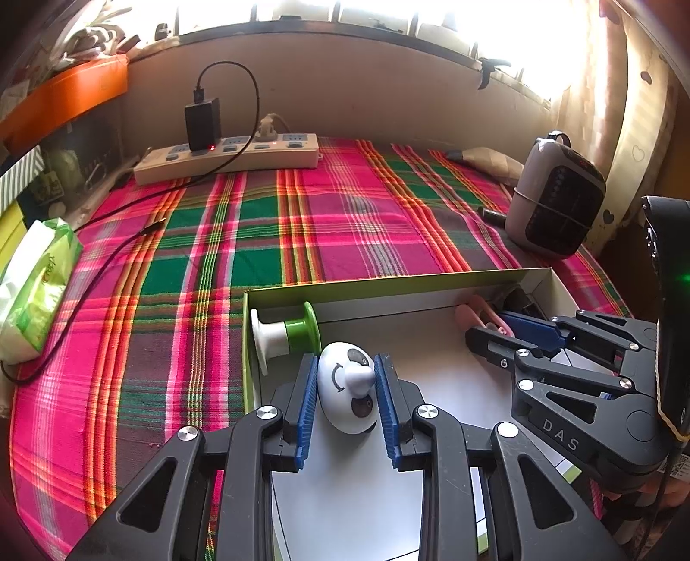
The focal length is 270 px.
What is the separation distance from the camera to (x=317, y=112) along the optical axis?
0.379 meters

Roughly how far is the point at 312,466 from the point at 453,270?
0.587ft

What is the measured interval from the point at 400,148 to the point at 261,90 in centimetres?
26.0

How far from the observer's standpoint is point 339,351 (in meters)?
0.127

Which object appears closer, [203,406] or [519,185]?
[203,406]

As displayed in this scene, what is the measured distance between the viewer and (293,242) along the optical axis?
0.674 ft

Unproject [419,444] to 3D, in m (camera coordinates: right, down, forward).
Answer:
(0.022, 0.045, 0.068)

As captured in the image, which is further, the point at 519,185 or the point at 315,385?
the point at 519,185

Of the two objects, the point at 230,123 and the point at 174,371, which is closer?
the point at 174,371

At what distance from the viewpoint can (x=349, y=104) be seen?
376mm

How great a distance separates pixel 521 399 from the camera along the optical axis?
8.8 centimetres

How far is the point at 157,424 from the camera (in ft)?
0.344

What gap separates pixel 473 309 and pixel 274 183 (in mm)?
232

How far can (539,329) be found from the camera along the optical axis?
5.29 inches

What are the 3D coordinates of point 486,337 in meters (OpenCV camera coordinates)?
(0.085, 0.026, 0.142)

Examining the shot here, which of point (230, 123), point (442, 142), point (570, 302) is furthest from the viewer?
point (442, 142)

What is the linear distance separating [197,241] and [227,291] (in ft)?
0.223

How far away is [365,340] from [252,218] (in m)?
0.150

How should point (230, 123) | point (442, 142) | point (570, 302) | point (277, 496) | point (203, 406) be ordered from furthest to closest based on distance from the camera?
point (442, 142)
point (230, 123)
point (570, 302)
point (203, 406)
point (277, 496)

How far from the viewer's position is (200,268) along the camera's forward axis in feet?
0.582

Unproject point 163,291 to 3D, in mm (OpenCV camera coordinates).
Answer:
(-130, -1, 159)

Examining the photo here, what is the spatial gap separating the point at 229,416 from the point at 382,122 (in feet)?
1.609

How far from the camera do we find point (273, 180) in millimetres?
270
